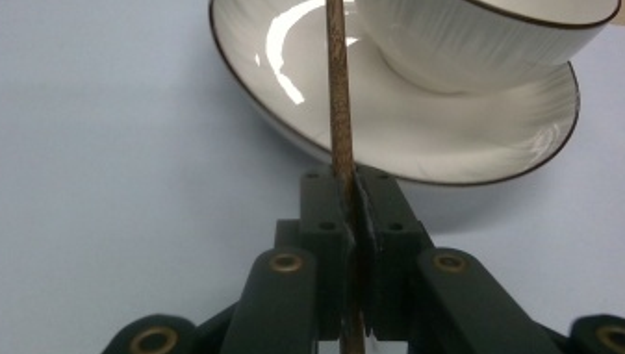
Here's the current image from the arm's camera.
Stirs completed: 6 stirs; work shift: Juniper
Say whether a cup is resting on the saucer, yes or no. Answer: Yes, it is.
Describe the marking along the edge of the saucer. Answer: A thin dark brown line runs along the saucer's edge.
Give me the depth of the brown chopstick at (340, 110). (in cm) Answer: 12.0 cm
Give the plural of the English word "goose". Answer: Geese
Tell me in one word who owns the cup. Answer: Unknown
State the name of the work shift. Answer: Juniper
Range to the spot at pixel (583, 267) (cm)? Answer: 17.6 cm
